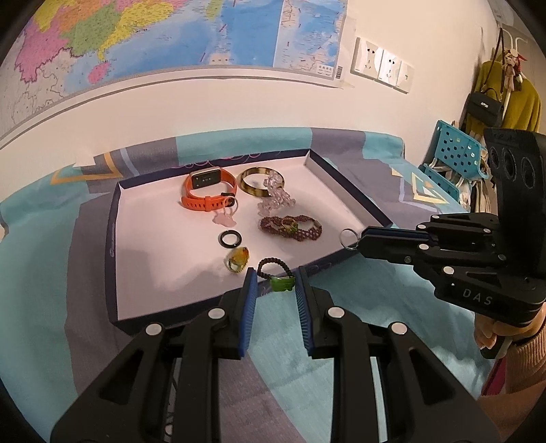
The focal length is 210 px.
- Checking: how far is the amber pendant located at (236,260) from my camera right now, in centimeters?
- Around 18.5 cm.
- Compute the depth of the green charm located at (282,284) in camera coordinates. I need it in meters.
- Around 0.126 m.
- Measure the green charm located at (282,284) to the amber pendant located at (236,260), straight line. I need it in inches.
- Around 2.8 in.
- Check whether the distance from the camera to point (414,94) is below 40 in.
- Yes.
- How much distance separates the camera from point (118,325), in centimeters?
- Around 10.6 cm.
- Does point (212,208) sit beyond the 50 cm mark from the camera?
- No.
